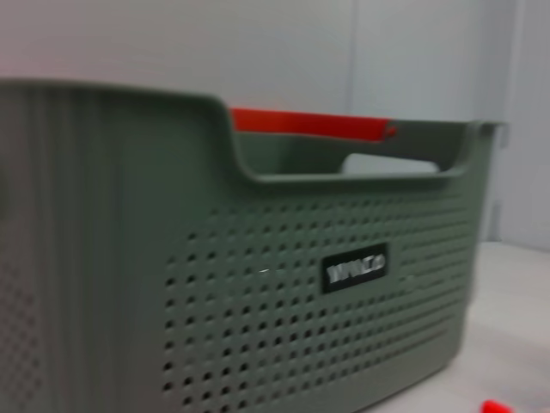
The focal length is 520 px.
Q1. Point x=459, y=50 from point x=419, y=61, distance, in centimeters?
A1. 10.0cm

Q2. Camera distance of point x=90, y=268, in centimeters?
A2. 21.5cm

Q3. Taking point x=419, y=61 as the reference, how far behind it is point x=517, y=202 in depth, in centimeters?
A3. 16.2cm

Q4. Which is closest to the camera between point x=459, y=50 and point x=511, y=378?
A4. Point x=511, y=378

